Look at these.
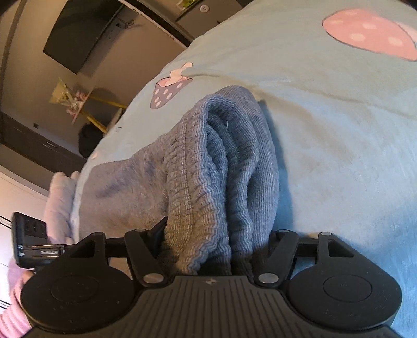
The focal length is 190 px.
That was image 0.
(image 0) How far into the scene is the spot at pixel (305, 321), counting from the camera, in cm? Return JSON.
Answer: {"result_cm": 3.7}
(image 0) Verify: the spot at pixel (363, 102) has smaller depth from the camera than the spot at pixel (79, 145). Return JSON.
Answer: {"result": true}
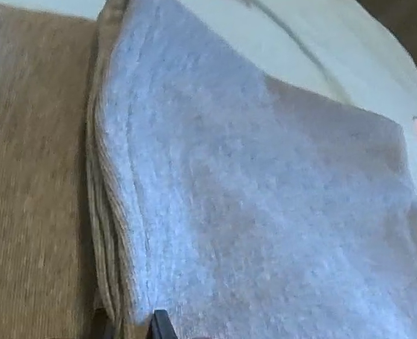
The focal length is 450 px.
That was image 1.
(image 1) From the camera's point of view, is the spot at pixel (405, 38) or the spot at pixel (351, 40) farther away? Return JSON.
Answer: {"result": "spot at pixel (405, 38)"}
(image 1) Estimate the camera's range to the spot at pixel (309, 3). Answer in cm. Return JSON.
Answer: {"result_cm": 53.3}
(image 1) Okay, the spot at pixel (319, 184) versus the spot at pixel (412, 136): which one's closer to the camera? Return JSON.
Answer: {"result": "spot at pixel (319, 184)"}
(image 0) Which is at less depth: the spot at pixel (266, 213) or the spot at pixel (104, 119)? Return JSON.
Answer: {"result": "spot at pixel (266, 213)"}
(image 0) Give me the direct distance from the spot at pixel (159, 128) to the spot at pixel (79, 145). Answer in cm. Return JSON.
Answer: {"result_cm": 230.3}
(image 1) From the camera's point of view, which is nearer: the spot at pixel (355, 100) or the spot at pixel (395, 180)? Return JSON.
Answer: {"result": "spot at pixel (395, 180)"}
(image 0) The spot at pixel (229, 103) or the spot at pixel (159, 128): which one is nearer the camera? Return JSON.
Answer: {"result": "spot at pixel (229, 103)"}
